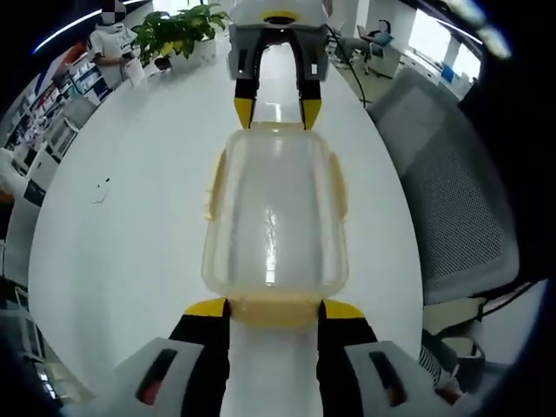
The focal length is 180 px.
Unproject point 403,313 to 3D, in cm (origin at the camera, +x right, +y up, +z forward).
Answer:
(17.7, -13.6, 18.1)

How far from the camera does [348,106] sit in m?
0.361

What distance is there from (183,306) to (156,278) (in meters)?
0.056

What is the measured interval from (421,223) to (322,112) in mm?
295

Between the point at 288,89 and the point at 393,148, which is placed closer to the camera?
the point at 393,148

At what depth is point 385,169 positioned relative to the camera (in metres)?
0.280

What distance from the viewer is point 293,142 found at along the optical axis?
0.616 feet

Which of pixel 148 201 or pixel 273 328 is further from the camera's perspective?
pixel 148 201

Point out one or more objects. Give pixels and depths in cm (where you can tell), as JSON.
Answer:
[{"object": "grey mesh chair", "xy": [452, 192]}, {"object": "white table", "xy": [130, 218], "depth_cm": 23.8}]

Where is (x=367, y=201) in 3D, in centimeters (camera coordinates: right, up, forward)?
(13.7, 2.0, 25.2)

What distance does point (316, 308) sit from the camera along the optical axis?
103mm

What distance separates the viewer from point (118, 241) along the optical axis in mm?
220

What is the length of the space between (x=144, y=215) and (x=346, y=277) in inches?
12.05

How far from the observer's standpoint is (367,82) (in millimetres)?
2035

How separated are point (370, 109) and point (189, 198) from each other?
44.2 centimetres

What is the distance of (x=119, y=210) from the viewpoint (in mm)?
244

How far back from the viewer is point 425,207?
0.242 metres

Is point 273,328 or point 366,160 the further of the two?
point 366,160
